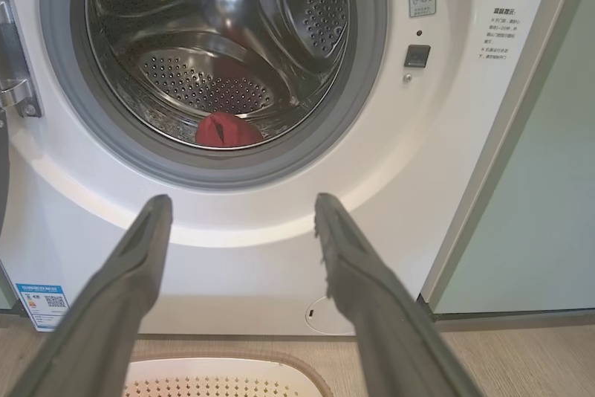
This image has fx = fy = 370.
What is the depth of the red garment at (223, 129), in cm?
41.2
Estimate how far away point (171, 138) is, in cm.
41.8
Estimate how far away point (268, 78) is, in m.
0.380
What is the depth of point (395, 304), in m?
0.069
